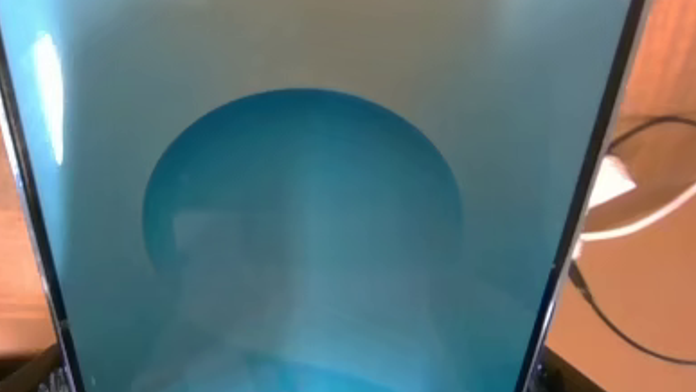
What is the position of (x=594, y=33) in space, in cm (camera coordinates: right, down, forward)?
(2.7, -1.8, 6.4)

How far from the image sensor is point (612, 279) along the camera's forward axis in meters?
0.828

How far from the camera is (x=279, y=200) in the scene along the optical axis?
0.237 feet

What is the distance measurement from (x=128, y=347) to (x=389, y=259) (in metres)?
0.038

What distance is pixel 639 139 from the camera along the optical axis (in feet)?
1.451

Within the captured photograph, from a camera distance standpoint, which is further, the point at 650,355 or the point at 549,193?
the point at 650,355

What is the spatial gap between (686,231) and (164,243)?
2.884 feet

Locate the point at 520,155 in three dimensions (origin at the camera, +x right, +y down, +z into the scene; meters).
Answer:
(0.021, -0.005, 0.072)

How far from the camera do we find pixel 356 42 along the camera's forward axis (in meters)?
0.063

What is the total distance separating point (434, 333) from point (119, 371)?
0.045 meters

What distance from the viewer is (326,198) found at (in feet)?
0.239

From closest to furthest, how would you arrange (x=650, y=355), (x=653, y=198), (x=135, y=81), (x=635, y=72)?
(x=135, y=81)
(x=635, y=72)
(x=653, y=198)
(x=650, y=355)

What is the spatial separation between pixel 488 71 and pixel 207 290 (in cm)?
4.5

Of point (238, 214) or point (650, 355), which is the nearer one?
point (238, 214)

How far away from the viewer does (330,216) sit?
0.074m

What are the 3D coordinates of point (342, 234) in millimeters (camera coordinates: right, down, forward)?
(-1, 5, 75)

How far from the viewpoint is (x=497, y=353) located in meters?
0.086

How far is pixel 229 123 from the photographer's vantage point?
6.7 cm

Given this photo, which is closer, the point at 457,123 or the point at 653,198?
the point at 457,123

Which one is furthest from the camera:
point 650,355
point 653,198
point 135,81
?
point 650,355

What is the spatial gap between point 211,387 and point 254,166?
3.6cm

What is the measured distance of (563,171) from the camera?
0.073 m
